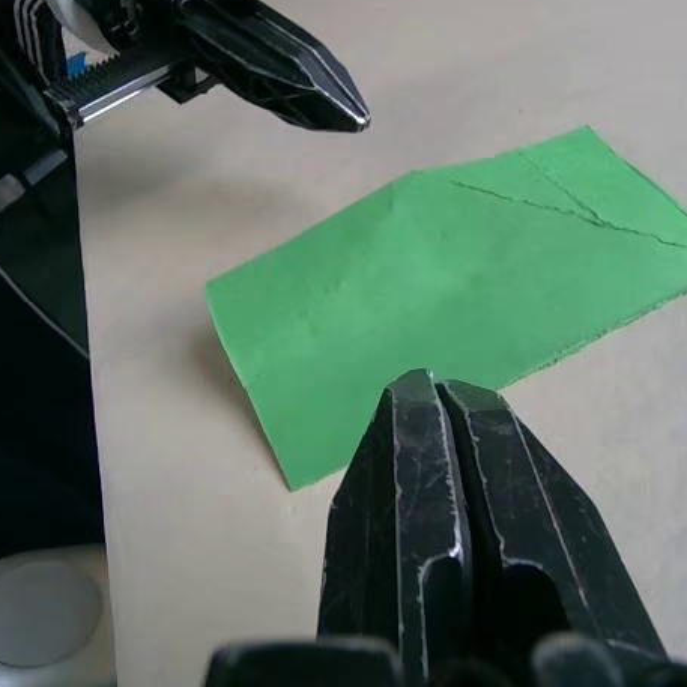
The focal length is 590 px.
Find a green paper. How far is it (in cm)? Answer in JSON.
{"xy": [477, 272], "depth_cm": 19.8}
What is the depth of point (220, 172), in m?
0.289
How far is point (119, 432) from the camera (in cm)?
20.1
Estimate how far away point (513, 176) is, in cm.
22.5
